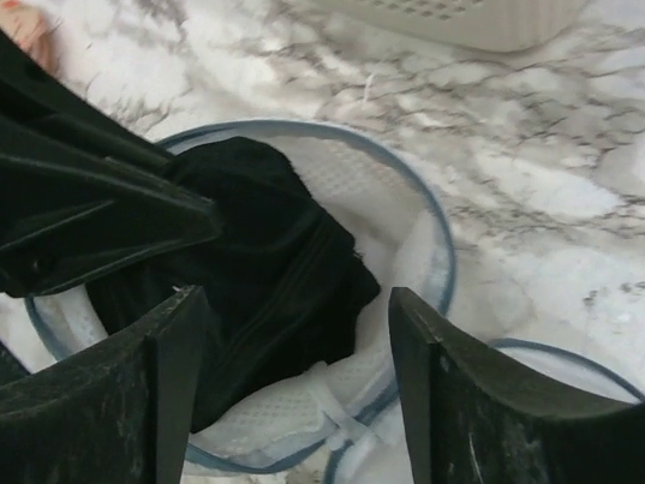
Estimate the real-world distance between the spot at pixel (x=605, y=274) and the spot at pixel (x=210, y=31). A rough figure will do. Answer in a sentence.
The direct distance between the spot at pixel (x=605, y=274) and the spot at pixel (x=210, y=31) works out to 31 centimetres.
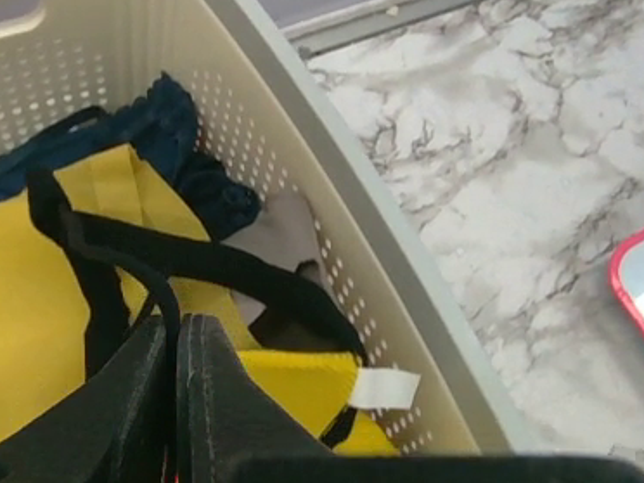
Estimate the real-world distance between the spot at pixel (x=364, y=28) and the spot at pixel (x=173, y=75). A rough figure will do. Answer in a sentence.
The direct distance between the spot at pixel (x=364, y=28) and the spot at pixel (x=173, y=75) works out to 23 centimetres.
